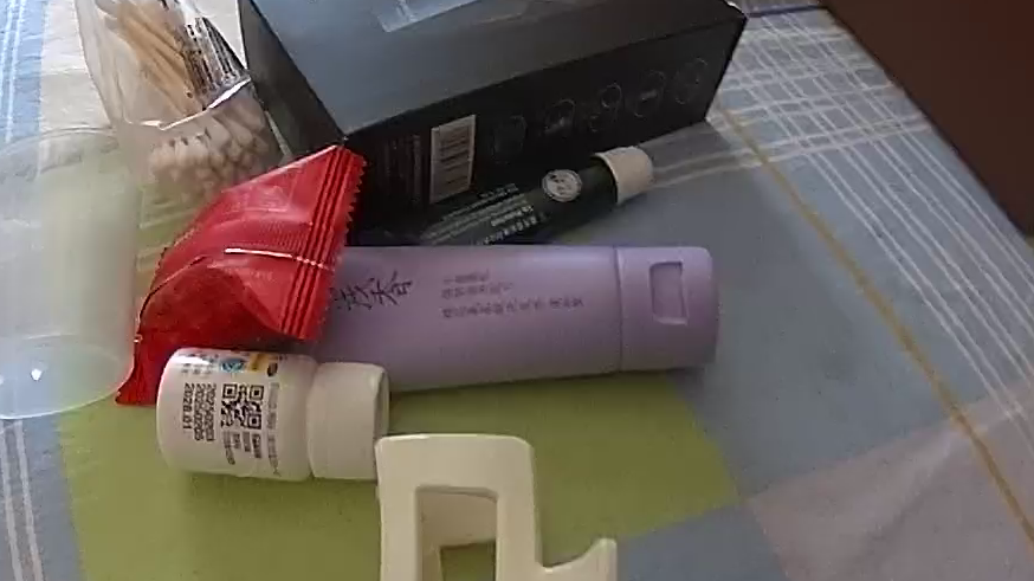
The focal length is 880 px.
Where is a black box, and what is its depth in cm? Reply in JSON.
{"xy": [478, 50], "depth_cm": 20.8}
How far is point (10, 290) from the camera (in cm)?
18.3
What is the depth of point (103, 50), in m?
0.214
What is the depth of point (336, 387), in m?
0.173
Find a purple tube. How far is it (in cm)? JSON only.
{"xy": [439, 316], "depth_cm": 19.1}
